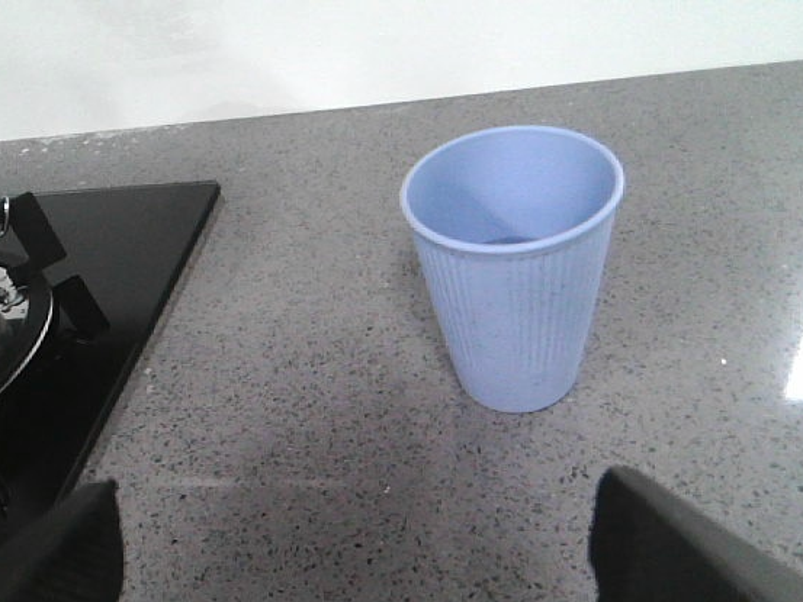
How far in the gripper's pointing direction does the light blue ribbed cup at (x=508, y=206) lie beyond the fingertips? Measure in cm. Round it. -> 22 centimeters from the fingertips.
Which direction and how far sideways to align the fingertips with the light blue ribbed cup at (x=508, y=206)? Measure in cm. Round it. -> Should be 7 centimeters right.
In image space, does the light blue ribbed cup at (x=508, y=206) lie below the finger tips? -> No.
